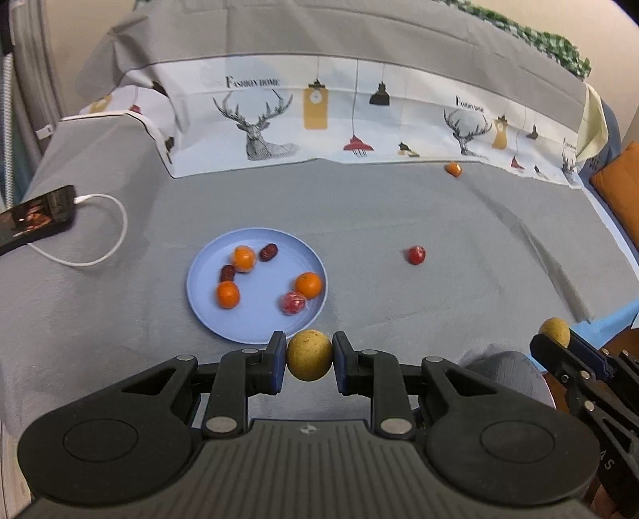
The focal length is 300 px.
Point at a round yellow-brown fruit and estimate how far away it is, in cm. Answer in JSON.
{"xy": [310, 351], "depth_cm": 12.5}
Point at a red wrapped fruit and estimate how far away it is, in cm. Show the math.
Location: (294, 302)
Opposite edges: (280, 303), (306, 303)
Apparent size = 306 − 280 = 26 px
True size ≈ 3.5 cm
Distance = focal length × true size / apparent size = 300 × 3.5 / 26 = 40.4 cm
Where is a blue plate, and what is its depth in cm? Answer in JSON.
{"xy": [264, 319], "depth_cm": 39.4}
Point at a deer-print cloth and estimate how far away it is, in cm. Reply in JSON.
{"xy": [304, 120], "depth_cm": 66.9}
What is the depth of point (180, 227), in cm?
47.1
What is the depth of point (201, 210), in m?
0.508
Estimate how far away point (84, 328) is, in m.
0.243
